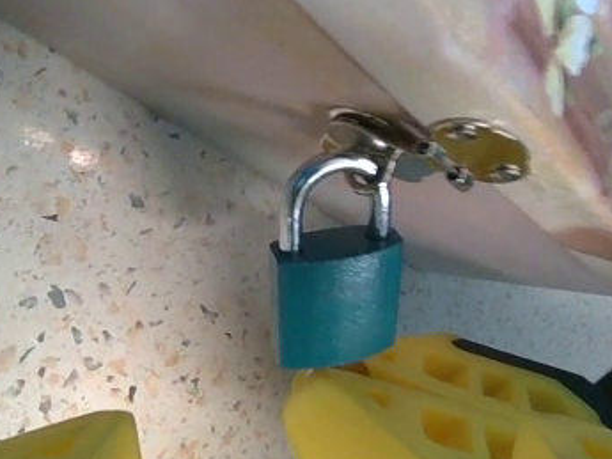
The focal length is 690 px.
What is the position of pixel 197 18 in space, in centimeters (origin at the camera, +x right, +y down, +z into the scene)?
(-1.6, -3.1, 9.9)

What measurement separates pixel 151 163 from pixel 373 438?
2.95 inches

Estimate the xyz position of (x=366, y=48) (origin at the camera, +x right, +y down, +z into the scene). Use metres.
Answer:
(0.008, -0.024, 0.092)

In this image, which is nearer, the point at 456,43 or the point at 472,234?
the point at 456,43

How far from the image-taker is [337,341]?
13.0 cm

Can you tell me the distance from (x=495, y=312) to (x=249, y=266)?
14.2cm

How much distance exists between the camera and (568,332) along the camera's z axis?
0.344m

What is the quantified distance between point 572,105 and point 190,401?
0.109m

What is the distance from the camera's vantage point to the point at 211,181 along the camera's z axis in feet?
0.547

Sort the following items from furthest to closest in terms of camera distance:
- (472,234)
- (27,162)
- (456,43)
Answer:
(472,234) > (27,162) > (456,43)

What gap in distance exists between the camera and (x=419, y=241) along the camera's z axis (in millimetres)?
196

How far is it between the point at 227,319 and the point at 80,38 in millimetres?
80

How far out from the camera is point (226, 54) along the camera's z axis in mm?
108

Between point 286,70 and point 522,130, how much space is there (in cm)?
3.7

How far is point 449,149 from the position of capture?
0.112 meters

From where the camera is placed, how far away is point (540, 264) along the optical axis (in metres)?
0.171

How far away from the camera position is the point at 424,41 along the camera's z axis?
0.086 meters

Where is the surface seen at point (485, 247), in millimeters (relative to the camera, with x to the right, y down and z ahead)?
(46, 4, 176)

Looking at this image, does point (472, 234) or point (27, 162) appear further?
point (472, 234)

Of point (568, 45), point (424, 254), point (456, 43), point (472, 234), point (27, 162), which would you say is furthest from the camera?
point (424, 254)

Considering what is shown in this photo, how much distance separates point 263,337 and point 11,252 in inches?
2.88

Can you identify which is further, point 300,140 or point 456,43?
point 300,140

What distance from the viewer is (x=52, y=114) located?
13.5 centimetres
